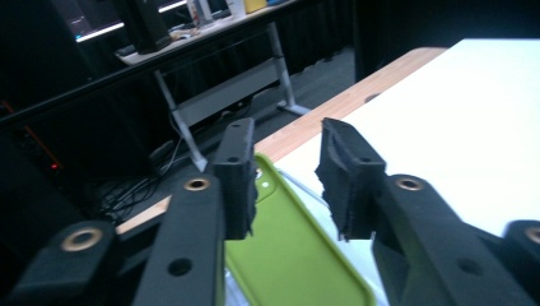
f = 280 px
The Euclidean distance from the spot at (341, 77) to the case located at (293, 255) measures 2149 millimetres.
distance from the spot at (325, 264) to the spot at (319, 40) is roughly 2479 millimetres
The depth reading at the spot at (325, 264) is 201 millimetres.
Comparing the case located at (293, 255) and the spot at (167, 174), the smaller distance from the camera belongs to the case located at (293, 255).
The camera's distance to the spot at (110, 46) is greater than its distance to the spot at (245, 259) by 1079 millimetres.
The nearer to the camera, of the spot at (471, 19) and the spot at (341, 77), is the spot at (471, 19).
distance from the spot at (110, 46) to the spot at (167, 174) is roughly 782 millimetres
